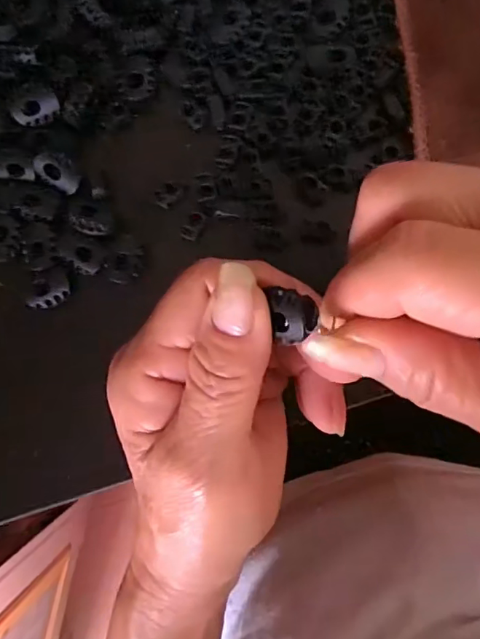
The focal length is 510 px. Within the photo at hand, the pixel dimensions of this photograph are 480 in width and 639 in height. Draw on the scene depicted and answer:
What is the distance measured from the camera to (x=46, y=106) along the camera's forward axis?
8.56 inches

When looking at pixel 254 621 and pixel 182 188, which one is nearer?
pixel 182 188

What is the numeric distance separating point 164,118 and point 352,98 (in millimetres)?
85

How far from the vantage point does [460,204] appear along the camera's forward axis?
12.1cm

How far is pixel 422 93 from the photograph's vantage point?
0.693ft

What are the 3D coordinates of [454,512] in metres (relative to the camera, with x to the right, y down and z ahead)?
(0.120, 0.108, 0.294)

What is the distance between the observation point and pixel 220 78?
0.223 metres

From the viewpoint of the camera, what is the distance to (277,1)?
0.221m

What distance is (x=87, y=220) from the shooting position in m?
0.222

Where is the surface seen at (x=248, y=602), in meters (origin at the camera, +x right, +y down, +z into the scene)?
(0.005, 0.177, 0.334)

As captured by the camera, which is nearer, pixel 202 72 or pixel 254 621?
pixel 202 72

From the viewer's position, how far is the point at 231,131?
0.222m

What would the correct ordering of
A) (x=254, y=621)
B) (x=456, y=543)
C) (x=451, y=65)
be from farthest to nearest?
(x=254, y=621)
(x=456, y=543)
(x=451, y=65)

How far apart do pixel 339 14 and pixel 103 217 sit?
0.464 feet

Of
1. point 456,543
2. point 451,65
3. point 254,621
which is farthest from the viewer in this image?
point 254,621

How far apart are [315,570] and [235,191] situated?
0.223m

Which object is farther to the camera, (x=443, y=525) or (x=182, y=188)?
(x=443, y=525)

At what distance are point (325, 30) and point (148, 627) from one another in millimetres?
251

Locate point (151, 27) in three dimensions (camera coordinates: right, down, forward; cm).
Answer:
(-4.1, -13.4, 22.2)

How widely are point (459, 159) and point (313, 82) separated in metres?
0.072

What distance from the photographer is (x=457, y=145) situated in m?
0.209

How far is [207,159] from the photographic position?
0.222 meters

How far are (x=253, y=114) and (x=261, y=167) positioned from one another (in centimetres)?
2.5
